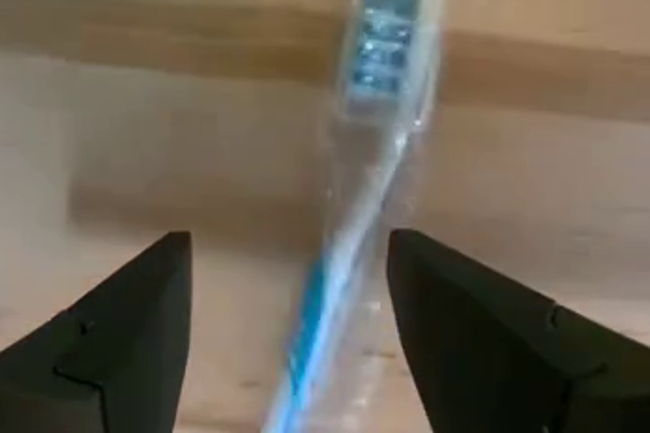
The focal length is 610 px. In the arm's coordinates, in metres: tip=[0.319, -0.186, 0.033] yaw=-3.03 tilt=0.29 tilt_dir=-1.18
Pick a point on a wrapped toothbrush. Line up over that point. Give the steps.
Wrapped toothbrush: at (353, 207)
Where the gripper would land: (298, 209)
Gap right in the image ≈ 0.013 m
Gap up in the image ≈ 0.001 m
Image right, in the arm's axes = (cos(yaw), sin(yaw)) = (cos(-3.03), sin(-3.03)) = (-0.994, -0.111)
Image up, in the arm's axes = (-sin(yaw), cos(yaw)) = (0.111, -0.994)
Move = gap right * image right + gap up * image up = 0.013 * (-0.994, -0.111) + 0.001 * (0.111, -0.994) = (-0.013, -0.002) m
Target = tip + move = (0.319, -0.186) + (-0.013, -0.002) = (0.306, -0.188) m
Distance to move = sqrt((-0.013)^2 + (-0.002)^2) = 0.013 m
Lined up to begin with (within 0.02 m)? 0.013 < 0.02, so yes
